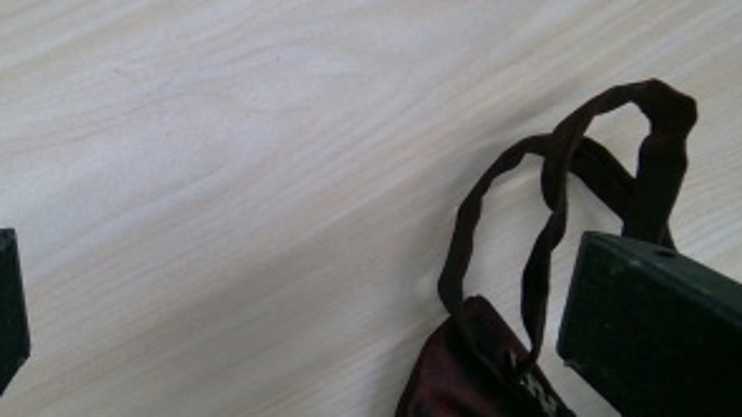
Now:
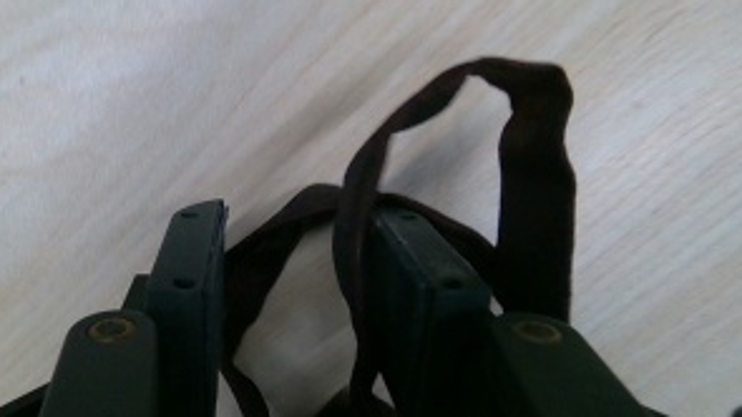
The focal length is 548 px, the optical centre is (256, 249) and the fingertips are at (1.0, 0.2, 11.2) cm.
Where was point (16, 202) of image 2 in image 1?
[253, 129]
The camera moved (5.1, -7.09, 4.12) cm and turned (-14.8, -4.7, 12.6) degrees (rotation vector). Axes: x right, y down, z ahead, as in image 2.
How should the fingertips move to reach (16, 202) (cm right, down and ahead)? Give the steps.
Match in image 1: (253, 129)
Lens distortion: small
Without the rotation = (253, 129) rotated by (14.8, 4.7, -12.6) degrees = (254, -32)
Disparity in x = 254 - 16 = 238 px
Pixels from centre = 254 - 256 = -2 px
Depth = (focal length * move right - pixels from centre * move ahead) / disparity = (548 * 5.1 - (-2) * 4.12) / 238 = (2794.8 - (-8.24)) / 238 = 2803.04 / 238 = 11.8 cm
Right of the camera = (x - centre x) * depth / focal length = (16 - 256) * 11.8 / 548 = -5.2 cm
Down from the camera = (y - centre y) * depth / focal length = (202 - 249) * 11.8 / 548 = -1.0 cm
From the fingertips = (right, down, depth) - fingertips = (-5.2, -1.0, 11.8) - (1.0, 0.2, 11.2) = (-6.2, -1.2, 0.6) cm
Would the fingertips close on that exact spot? no
